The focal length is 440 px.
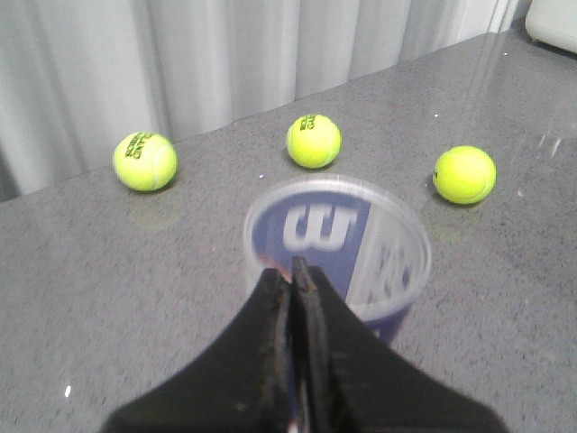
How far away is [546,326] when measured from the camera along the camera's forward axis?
1.281ft

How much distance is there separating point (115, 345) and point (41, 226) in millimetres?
179

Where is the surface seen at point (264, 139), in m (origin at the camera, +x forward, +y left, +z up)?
(0.610, 0.034, 0.079)

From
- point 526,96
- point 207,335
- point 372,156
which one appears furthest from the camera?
point 526,96

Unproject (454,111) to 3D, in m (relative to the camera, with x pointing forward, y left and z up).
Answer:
(0.689, -0.257, 0.132)

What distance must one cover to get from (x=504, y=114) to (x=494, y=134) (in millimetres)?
73

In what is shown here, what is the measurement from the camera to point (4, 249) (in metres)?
0.44

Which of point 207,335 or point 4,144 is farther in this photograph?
point 4,144

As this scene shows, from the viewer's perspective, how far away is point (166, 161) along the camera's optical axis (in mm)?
485

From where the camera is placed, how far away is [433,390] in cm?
6.6

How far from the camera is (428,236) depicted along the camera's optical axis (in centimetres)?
47.1

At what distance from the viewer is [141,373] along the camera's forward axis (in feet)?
1.13

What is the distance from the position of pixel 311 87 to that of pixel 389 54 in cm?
19.1

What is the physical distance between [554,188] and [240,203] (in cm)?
38.3

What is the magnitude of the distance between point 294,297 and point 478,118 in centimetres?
64.6

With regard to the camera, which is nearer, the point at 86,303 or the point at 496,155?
the point at 86,303

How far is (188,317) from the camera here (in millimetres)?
384

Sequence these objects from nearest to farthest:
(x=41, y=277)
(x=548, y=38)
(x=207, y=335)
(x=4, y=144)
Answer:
1. (x=207, y=335)
2. (x=41, y=277)
3. (x=4, y=144)
4. (x=548, y=38)

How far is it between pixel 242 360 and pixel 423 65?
2.741 ft

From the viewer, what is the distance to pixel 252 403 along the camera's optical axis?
6.1 cm

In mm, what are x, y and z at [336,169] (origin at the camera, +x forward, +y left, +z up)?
(558, -60, 35)

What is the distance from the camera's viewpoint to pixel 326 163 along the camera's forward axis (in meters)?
0.55
